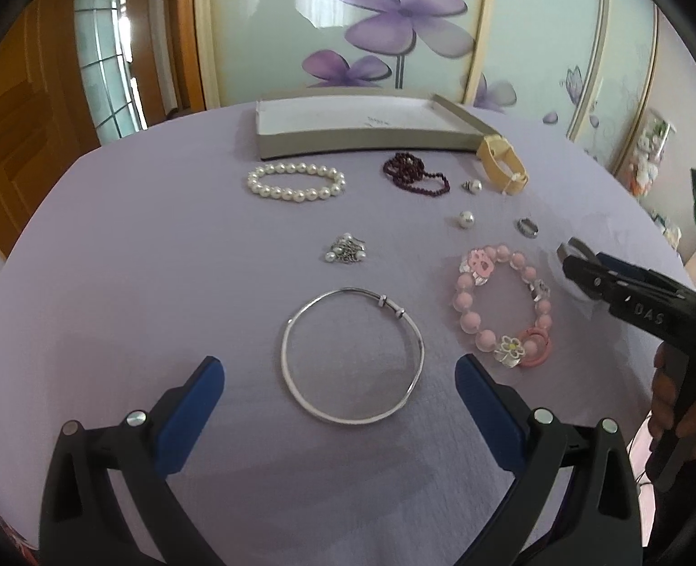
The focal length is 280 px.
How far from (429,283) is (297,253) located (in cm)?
8.3

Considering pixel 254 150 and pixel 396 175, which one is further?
pixel 254 150

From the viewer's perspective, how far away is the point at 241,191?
0.21 metres

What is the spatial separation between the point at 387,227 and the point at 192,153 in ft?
0.80

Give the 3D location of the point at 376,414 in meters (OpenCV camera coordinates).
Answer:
(0.013, 0.059, 0.114)

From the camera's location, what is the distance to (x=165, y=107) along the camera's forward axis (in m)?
2.35

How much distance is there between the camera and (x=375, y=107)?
360mm

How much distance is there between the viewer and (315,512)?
0.279ft

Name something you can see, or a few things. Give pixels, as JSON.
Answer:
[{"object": "gridded frosted pane", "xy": [107, 51]}, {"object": "silver bangle", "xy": [352, 355]}]

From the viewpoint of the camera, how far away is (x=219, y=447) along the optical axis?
3.86 inches

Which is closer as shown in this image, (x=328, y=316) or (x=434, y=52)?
(x=328, y=316)

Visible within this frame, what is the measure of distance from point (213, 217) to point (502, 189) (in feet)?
0.87

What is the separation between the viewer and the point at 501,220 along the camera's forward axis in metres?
0.21

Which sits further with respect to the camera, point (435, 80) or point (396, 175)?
point (435, 80)

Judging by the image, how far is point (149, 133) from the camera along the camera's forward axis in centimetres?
31.8

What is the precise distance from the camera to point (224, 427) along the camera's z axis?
10.4 centimetres

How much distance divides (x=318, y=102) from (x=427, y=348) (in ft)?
1.25

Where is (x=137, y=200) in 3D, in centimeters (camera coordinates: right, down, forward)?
(-20.1, -7.9, 20.2)
